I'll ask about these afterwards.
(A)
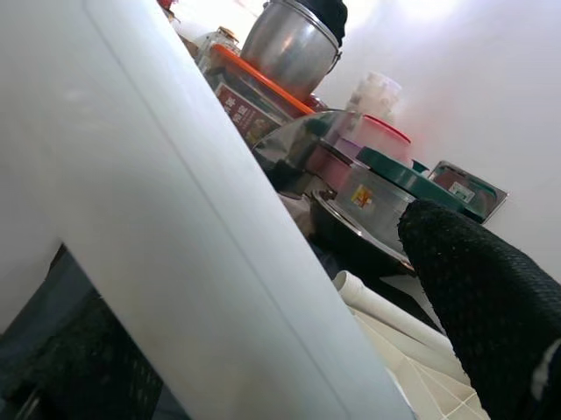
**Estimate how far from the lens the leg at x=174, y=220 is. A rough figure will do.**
about 0.07 m

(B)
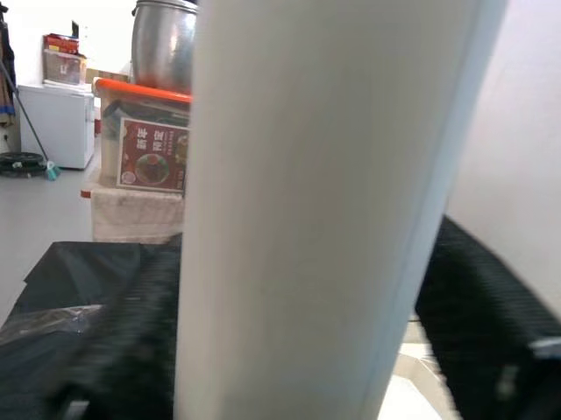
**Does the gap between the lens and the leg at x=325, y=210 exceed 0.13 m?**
no

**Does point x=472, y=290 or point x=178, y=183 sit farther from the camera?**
point x=178, y=183

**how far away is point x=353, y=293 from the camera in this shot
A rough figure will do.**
about 0.06 m

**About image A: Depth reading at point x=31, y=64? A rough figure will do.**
about 0.08 m

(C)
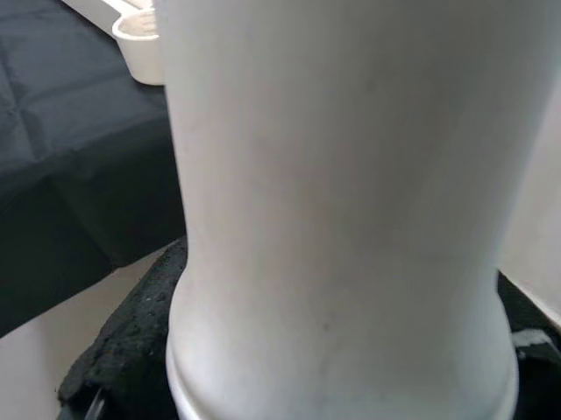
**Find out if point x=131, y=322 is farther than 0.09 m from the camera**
no

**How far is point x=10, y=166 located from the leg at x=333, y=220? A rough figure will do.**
about 0.25 m

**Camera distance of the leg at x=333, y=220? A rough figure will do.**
about 0.05 m

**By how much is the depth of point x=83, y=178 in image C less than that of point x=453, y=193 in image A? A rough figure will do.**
0.79 m

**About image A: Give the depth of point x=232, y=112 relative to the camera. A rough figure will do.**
about 1.05 m

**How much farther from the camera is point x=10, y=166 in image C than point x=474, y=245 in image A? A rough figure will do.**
0.15 m

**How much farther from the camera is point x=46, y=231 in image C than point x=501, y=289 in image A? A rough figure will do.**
0.19 m

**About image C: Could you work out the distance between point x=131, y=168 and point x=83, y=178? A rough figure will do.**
about 0.03 m

